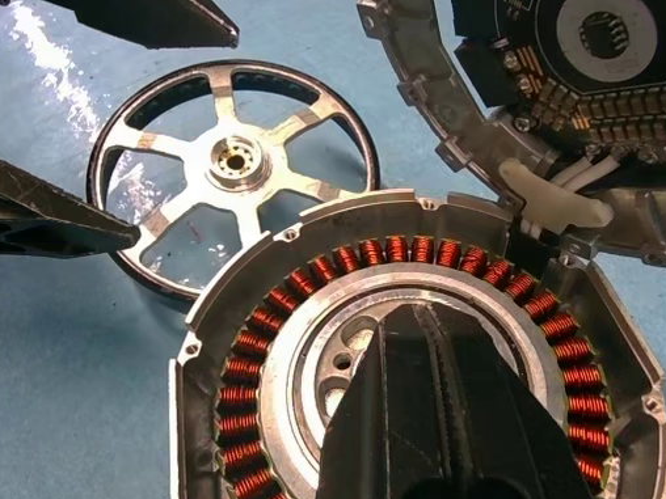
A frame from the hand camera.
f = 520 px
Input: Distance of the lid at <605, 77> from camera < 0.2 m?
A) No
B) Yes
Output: B) Yes
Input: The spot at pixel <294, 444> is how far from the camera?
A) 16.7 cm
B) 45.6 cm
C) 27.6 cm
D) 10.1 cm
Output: D) 10.1 cm
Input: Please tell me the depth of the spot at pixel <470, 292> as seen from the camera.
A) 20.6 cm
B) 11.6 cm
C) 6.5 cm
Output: B) 11.6 cm
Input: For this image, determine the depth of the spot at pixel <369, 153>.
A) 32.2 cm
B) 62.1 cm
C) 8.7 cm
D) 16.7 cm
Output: D) 16.7 cm
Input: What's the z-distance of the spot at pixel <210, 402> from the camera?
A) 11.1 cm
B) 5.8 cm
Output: A) 11.1 cm
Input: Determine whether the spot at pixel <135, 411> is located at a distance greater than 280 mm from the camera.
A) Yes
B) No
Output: B) No
